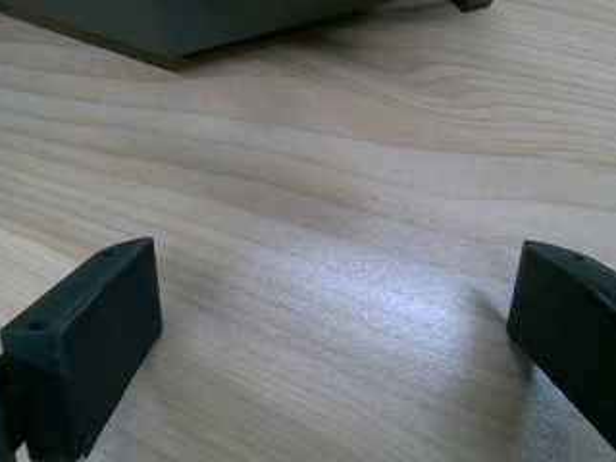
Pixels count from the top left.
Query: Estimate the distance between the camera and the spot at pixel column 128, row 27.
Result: Looks like 95 millimeters.
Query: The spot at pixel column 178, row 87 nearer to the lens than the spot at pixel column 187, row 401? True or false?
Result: false
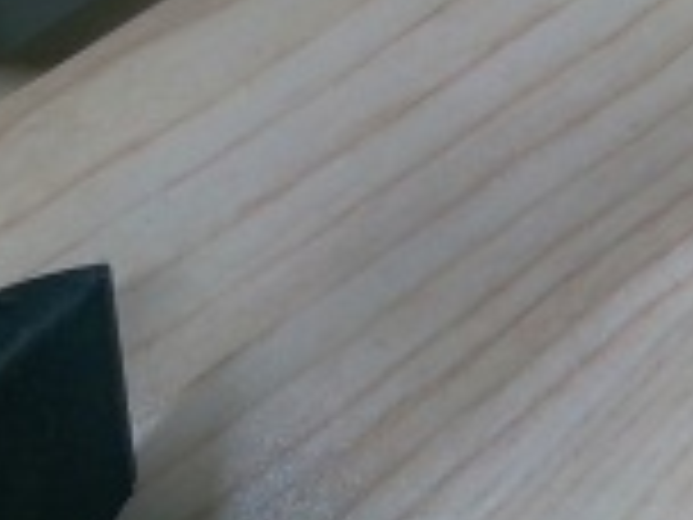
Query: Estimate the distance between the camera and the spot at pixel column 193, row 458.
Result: Looks like 74 millimeters.
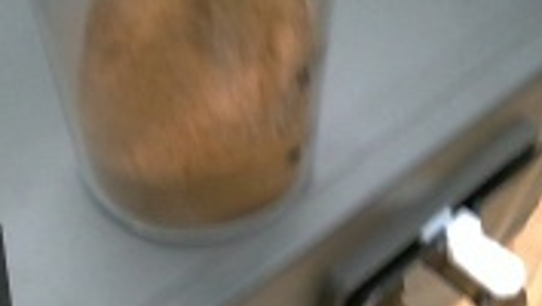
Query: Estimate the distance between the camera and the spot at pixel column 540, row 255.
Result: Looks like 247 millimeters.
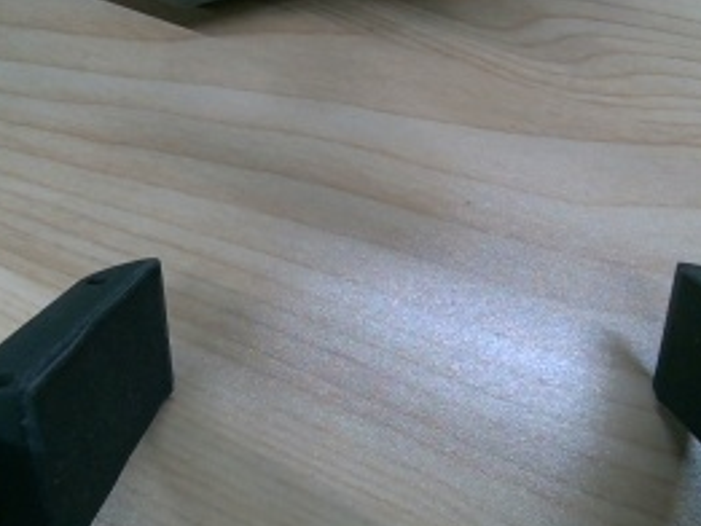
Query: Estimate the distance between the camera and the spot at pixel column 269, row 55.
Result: Looks like 100 millimeters.
